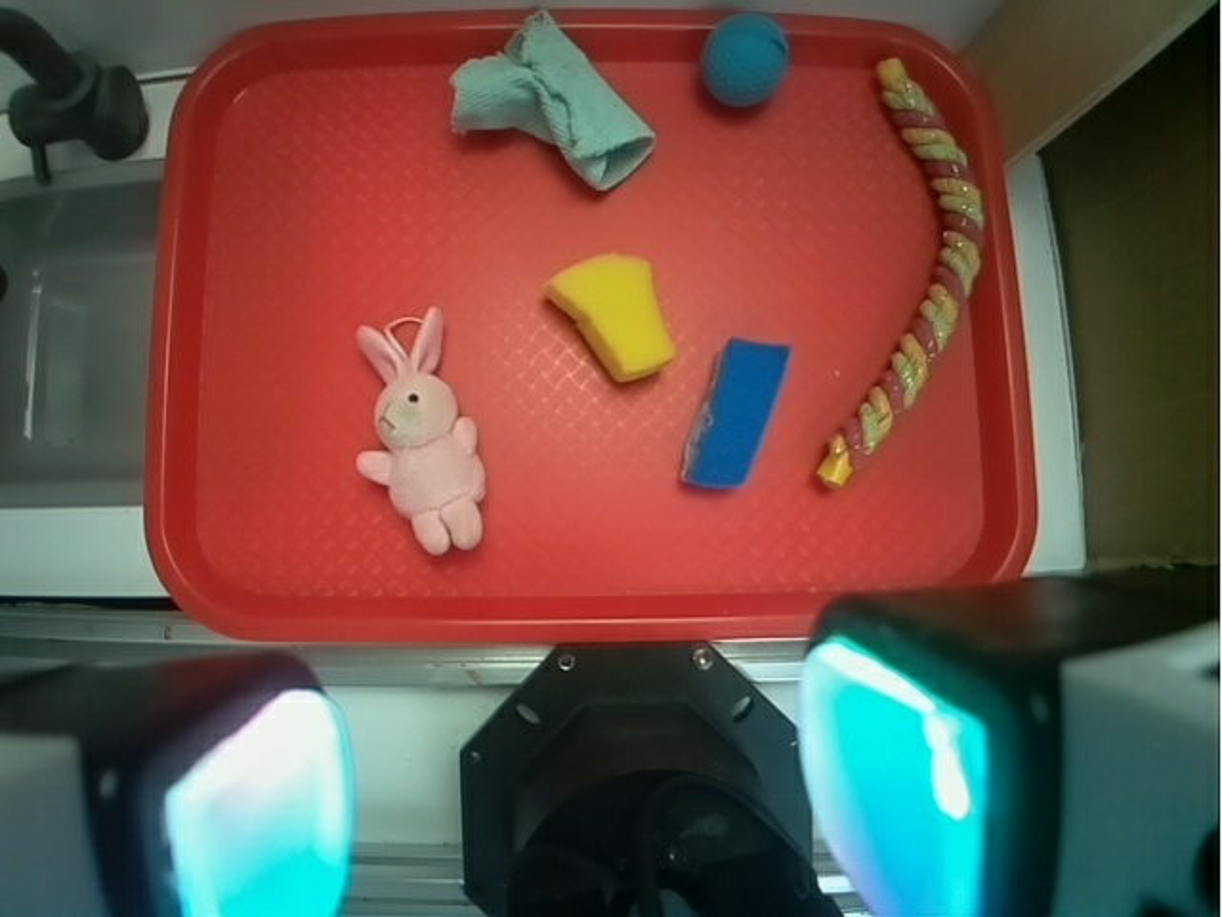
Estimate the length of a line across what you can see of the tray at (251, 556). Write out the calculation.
Physical size ~ 40.4 cm
Edges: (153, 326), (1020, 326)
Size in the image = 1020 - 153 = 867 px
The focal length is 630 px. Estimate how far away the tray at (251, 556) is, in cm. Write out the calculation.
Distance = focal length * physical size / size in the image = 630 * 40.4 / 867 = 29.4 cm
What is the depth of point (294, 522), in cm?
28.4
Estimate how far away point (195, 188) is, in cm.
28.9
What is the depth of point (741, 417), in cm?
27.6
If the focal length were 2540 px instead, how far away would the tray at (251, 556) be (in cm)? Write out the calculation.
Distance = focal length * physical size / size in the image = 2540 * 40.4 / 867 = 118.4 cm
